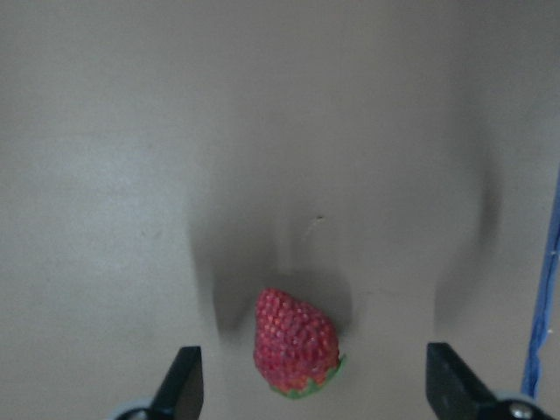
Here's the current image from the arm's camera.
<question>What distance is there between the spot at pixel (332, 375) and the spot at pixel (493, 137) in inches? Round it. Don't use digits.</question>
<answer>four inches</answer>
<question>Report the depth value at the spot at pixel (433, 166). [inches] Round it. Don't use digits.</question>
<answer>six inches</answer>
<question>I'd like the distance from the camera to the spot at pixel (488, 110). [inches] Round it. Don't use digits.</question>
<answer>five inches</answer>
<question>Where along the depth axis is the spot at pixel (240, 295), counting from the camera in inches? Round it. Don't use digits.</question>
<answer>six inches</answer>
